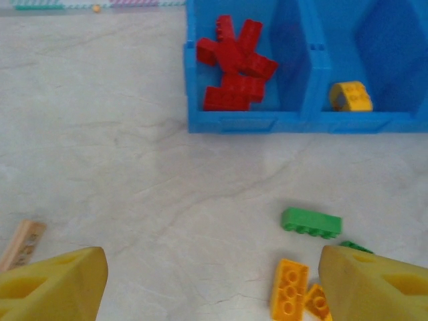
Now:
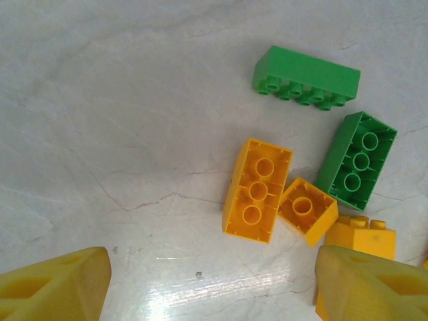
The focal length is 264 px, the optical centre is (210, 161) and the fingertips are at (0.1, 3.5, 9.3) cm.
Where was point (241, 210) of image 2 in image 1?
[281, 305]
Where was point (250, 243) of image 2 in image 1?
out of view
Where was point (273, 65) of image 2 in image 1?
[292, 217]
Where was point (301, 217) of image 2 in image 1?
[320, 310]
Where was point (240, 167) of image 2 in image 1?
[278, 277]
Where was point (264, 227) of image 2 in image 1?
[296, 316]
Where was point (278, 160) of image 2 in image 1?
[300, 272]
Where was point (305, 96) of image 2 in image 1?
[313, 231]
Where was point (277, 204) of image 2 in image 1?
[303, 301]
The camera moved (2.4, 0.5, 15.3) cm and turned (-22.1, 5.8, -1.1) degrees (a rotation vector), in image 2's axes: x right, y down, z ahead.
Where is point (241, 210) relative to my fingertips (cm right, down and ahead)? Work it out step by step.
In image 1: (281, 305)
Lens distortion: small, but the parallax is too slight for a reliable depth
Depth by eye ≈ 17.0 cm
Right of the camera = (x − centre x) × depth ÷ focal length = (241 − 210) × 17.0 ÷ 264 = 2.0 cm
Down from the camera = (y − centre y) × depth ÷ focal length = (210 − 161) × 17.0 ÷ 264 = 3.2 cm
From the fingertips = (right, down, depth) − fingertips = (2.0, 3.2, 17.0) − (0.1, 3.5, 9.3) = (1.9, -0.3, 7.7) cm
If I closed now, would that point be between the fingertips? no
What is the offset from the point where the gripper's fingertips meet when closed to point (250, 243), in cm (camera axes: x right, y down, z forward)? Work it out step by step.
In image 1: out of view, so can't triangulate
Depth by eye ≈ 19.3 cm
Right of the camera = (x − centre x) × depth ÷ focal length = (250 − 210) × 19.3 ÷ 264 = 2.9 cm
Down from the camera = (y − centre y) × depth ÷ focal length = (243 − 161) × 19.3 ÷ 264 = 6.0 cm
From the fingertips = (right, down, depth) − fingertips = (2.9, 6.0, 19.3) − (0.1, 3.5, 9.3) = (2.8, 2.5, 10.0) cm
If I closed now, would that point be between the fingertips? no
